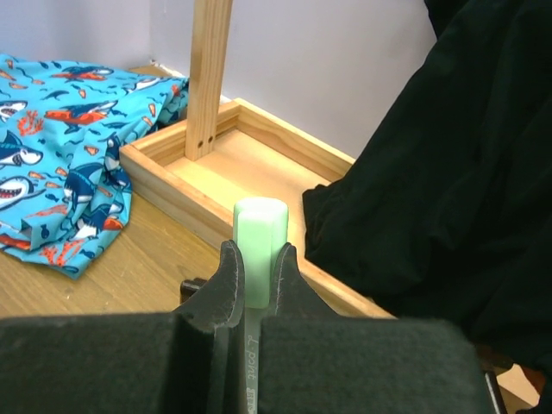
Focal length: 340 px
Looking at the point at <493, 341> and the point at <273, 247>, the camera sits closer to the point at <273, 247>.
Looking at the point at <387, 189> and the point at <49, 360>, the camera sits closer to the point at <49, 360>.
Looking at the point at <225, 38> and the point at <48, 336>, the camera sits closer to the point at <48, 336>.
